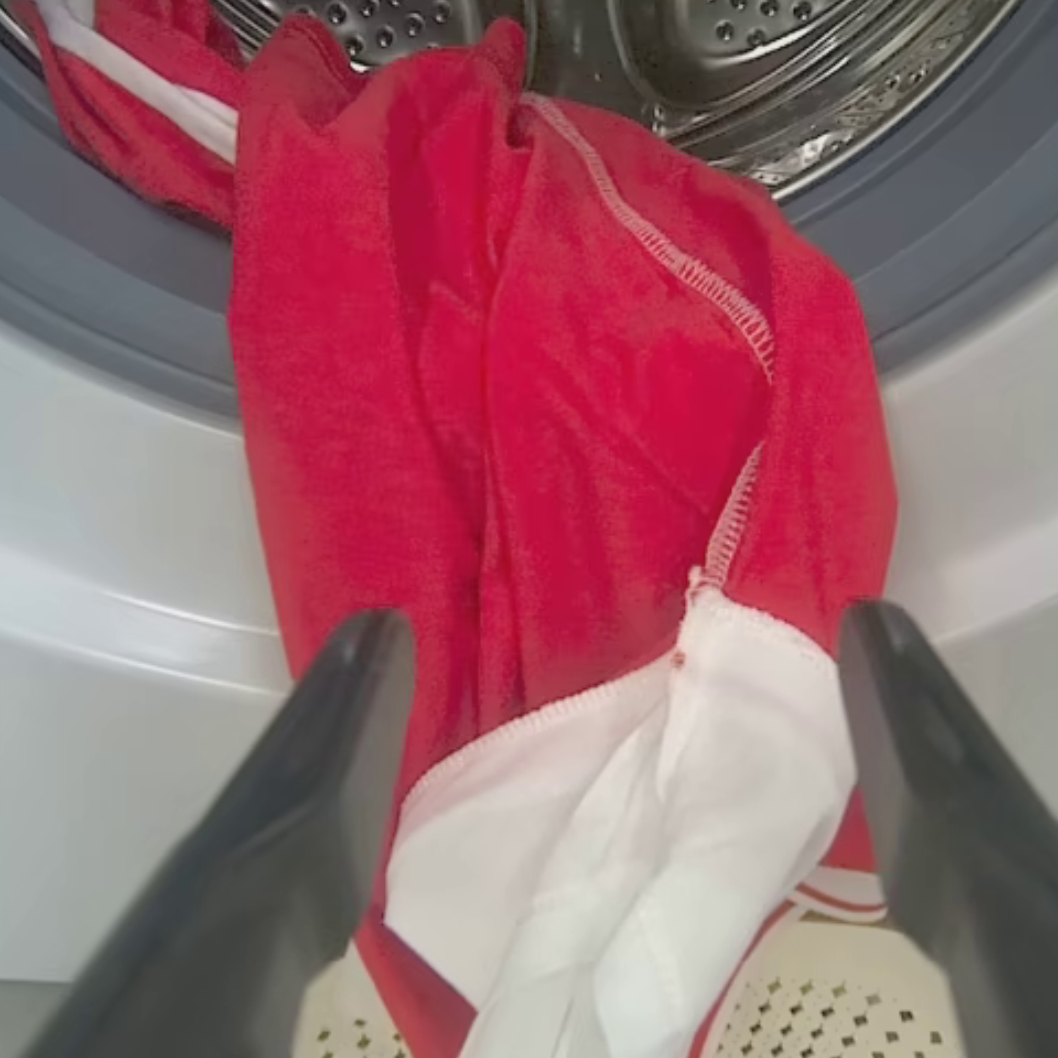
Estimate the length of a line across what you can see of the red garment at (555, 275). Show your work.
Physical size ≈ 12.4 cm
Edge pixels: (243, 407), (759, 189)
Apparent size = √((759 − 243)² + (407 − 189)²) = 560 px
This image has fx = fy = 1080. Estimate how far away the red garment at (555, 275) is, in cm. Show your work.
Depth = focal length × physical size ÷ apparent size = 1080 × 12.4 ÷ 560 = 23.9 cm
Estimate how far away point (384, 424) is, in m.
0.237
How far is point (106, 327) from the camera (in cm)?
23.8
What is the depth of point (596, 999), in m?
0.192
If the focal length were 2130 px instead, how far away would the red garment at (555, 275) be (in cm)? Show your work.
Depth = focal length × physical size ÷ apparent size = 2130 × 12.4 ÷ 560 = 47.2 cm
